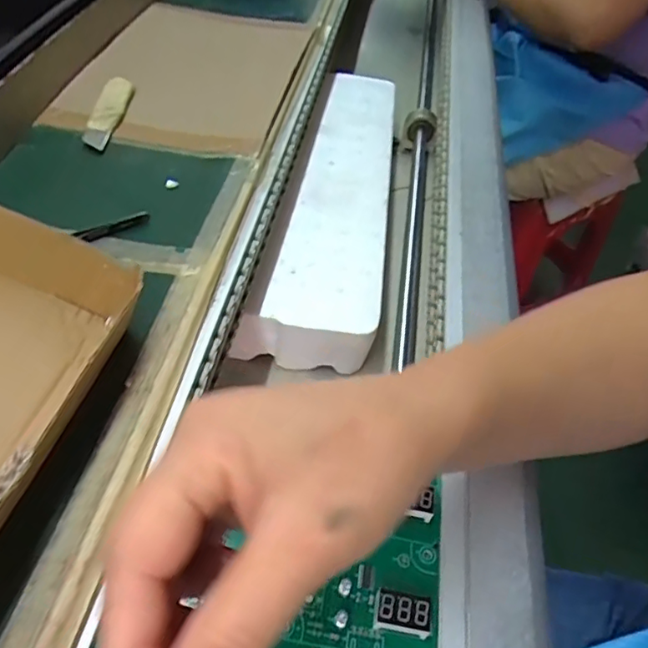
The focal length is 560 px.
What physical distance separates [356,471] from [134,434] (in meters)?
0.156

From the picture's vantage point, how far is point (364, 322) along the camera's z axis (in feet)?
1.378

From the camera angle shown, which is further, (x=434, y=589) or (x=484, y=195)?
(x=484, y=195)

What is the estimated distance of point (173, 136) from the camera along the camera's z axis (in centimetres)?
46.7

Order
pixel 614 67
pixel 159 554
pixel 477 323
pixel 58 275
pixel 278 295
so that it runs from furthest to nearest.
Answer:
pixel 614 67
pixel 278 295
pixel 477 323
pixel 58 275
pixel 159 554

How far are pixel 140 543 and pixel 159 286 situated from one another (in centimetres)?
22.1

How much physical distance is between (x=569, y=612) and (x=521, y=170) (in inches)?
26.93

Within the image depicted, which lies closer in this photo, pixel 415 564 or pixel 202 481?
pixel 202 481

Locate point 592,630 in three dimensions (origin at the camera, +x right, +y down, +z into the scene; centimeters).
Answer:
(18.5, 21.1, 38.6)

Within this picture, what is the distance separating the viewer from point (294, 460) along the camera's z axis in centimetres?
16.0

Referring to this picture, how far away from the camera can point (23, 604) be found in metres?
0.223

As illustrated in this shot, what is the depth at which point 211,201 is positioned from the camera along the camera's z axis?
0.406 metres

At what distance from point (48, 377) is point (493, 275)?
276 mm

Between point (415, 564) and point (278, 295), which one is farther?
point (278, 295)

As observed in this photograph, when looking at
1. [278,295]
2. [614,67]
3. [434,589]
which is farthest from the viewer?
[614,67]

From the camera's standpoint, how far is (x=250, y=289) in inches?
16.27

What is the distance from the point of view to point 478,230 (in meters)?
0.412

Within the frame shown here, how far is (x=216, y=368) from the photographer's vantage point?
0.366m

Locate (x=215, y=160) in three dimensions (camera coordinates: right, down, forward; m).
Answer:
(-0.087, -0.131, 0.449)

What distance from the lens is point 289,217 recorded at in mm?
500

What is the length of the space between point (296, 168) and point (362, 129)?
127mm

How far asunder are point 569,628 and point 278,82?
1.780 feet

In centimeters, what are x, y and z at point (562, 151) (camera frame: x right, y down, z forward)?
(36.3, -26.2, 85.0)
